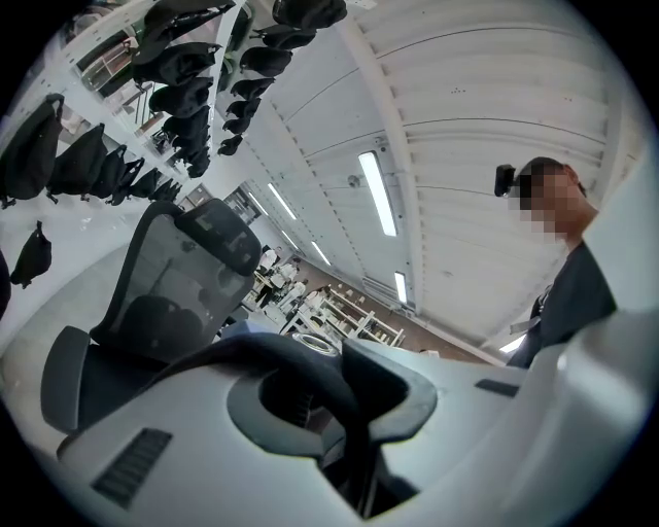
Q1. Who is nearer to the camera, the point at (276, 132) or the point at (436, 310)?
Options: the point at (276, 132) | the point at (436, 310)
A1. the point at (276, 132)

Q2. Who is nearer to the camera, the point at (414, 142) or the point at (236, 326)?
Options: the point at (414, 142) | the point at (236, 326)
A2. the point at (236, 326)

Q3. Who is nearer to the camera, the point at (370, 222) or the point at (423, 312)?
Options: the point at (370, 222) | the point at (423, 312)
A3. the point at (370, 222)

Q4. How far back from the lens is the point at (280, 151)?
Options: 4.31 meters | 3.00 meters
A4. 3.00 meters

